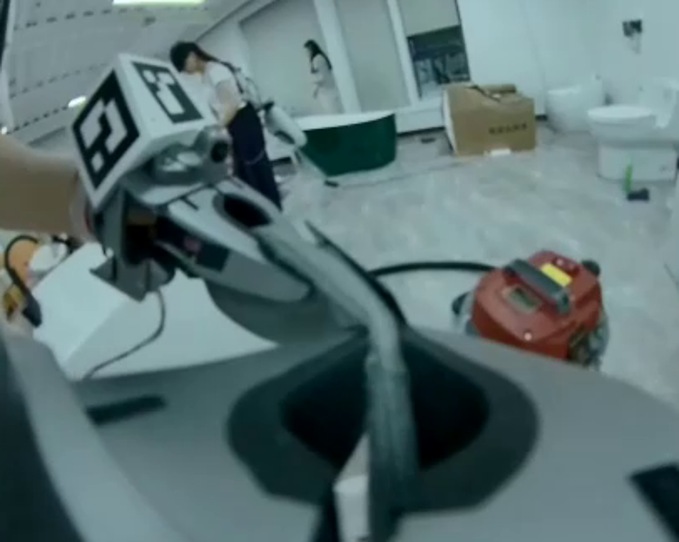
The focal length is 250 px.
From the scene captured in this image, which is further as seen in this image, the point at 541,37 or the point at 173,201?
the point at 541,37

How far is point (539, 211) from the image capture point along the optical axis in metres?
1.110

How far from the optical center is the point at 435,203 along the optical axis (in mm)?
1557

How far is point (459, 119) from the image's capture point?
177.8 cm

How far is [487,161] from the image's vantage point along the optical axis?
1765mm

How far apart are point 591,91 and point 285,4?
4382 millimetres

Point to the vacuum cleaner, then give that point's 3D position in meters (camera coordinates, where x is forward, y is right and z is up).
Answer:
(536,301), at (0.370, 0.338, -0.073)

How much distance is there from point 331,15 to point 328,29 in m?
0.202

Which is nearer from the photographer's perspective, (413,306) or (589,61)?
(413,306)

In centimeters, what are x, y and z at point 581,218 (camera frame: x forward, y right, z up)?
(93.7, 125.7, 20.4)

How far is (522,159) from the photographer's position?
1585mm

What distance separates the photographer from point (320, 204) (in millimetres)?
2153

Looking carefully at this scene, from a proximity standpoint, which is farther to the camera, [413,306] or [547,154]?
[547,154]

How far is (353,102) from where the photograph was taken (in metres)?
3.226

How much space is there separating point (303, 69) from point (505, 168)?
136.61 inches

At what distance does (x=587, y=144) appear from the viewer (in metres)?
1.379

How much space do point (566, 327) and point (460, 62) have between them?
3.552 metres

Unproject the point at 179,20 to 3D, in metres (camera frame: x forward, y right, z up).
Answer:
(2.354, -2.646, 3.421)
